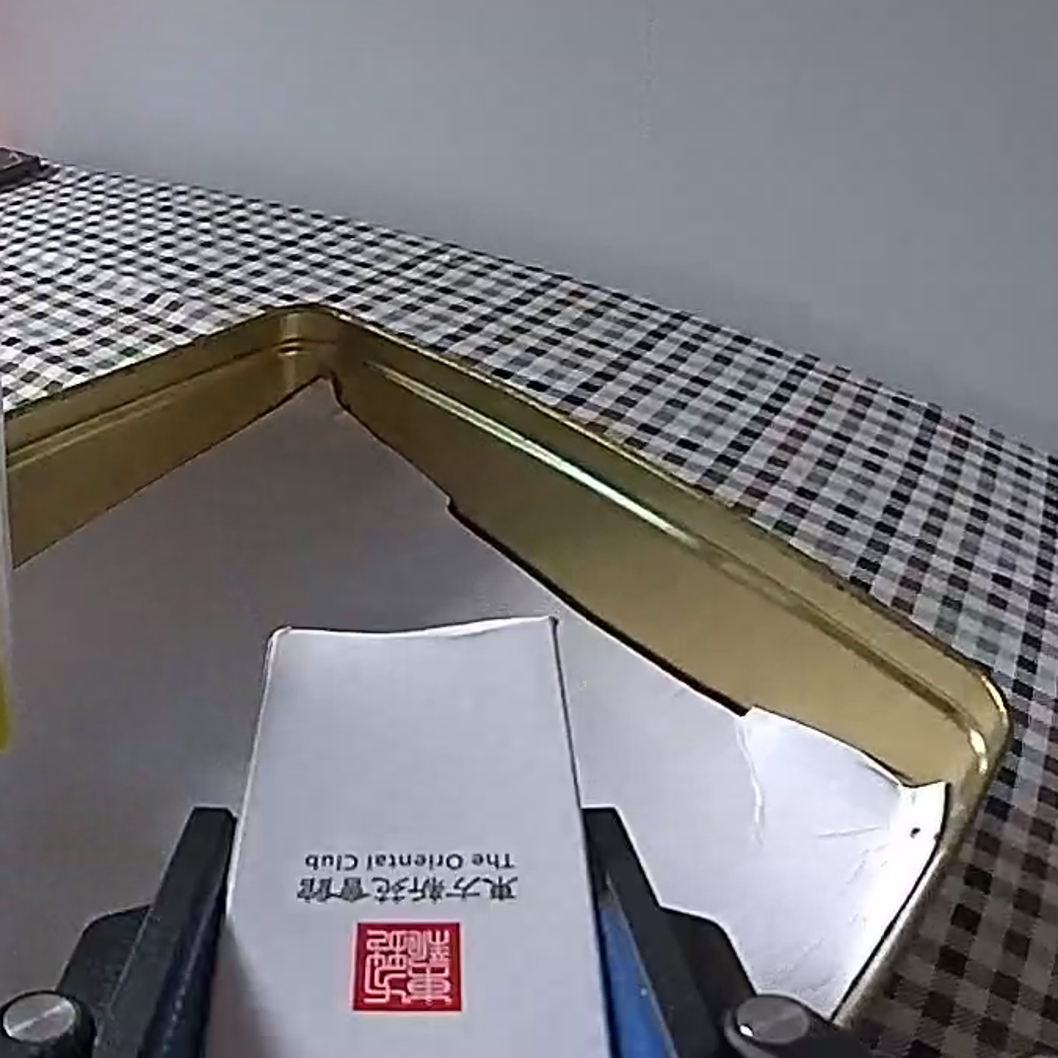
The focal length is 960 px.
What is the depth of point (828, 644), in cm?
17.5
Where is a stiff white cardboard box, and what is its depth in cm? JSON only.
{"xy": [406, 981], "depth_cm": 9.3}
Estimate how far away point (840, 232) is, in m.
0.34
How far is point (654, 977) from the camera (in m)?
0.08
